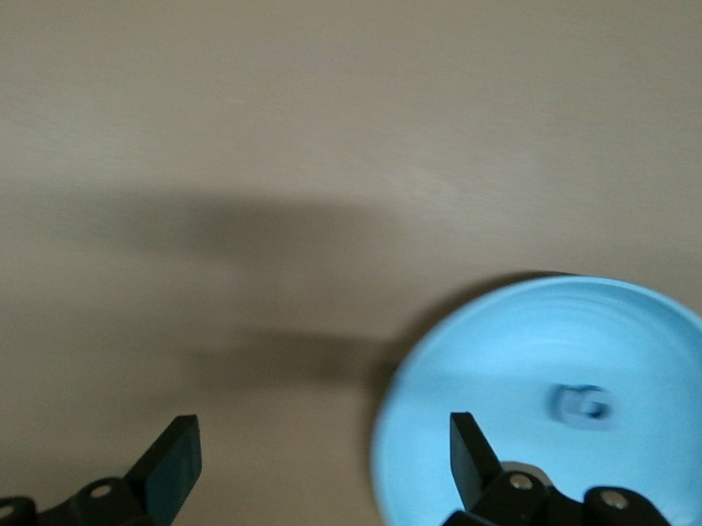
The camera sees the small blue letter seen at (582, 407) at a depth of 0.231m.
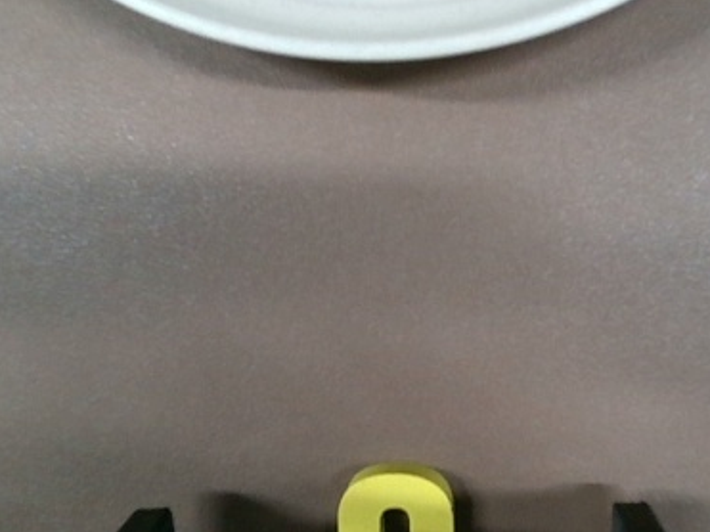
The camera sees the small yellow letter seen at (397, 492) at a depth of 0.151m.
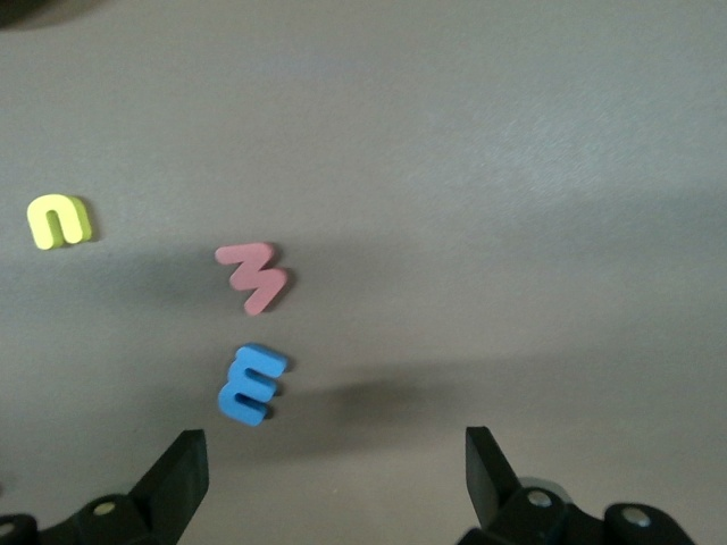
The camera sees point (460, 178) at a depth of 0.207m.
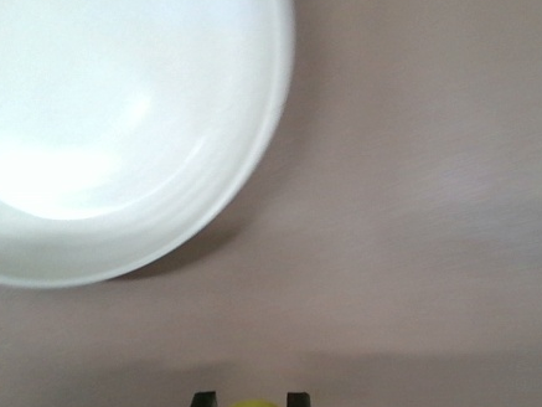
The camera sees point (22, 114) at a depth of 0.225m.
